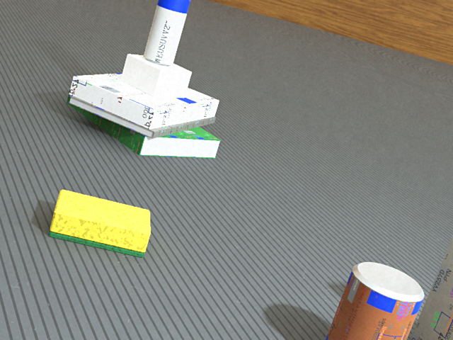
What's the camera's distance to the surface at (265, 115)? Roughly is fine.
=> From where the picture was taken, the surface at (265, 115) is about 185 cm away.
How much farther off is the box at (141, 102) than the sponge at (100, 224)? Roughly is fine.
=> Depth-wise, the box at (141, 102) exceeds the sponge at (100, 224) by 38 cm.
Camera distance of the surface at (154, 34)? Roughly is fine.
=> From the viewpoint of this photo, the surface at (154, 34) is 134 cm away.
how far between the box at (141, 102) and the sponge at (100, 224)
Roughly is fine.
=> The real-world distance between the box at (141, 102) and the sponge at (100, 224) is approximately 42 cm.
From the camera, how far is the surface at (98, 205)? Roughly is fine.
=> From where the picture was taken, the surface at (98, 205) is about 93 cm away.
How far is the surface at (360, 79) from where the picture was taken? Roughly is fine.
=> The surface at (360, 79) has a depth from the camera of 294 cm.
